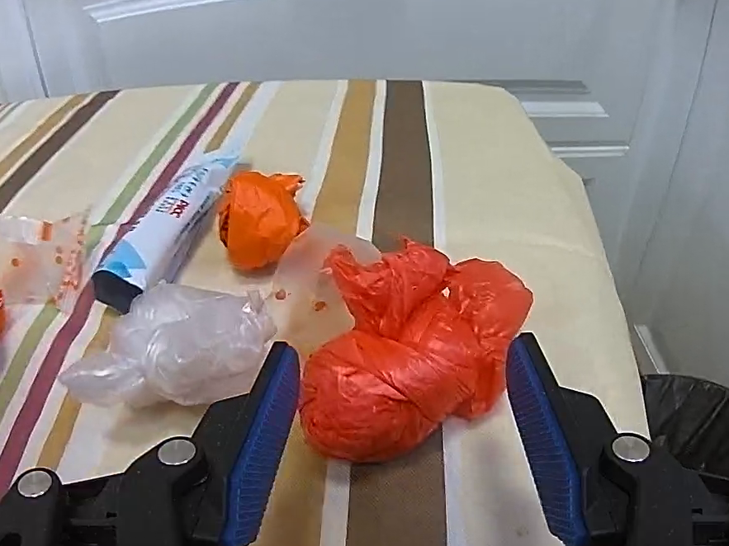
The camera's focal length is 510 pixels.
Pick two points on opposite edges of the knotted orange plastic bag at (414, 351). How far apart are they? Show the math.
Physical span ≈ 6.6 cm
Edge pixels: (393, 457), (435, 250)
Span in pixels = √((435 - 393)² + (457 - 250)²) = 211 px
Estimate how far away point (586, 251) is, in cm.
23.9
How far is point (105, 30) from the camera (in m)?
0.47
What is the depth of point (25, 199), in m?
0.28
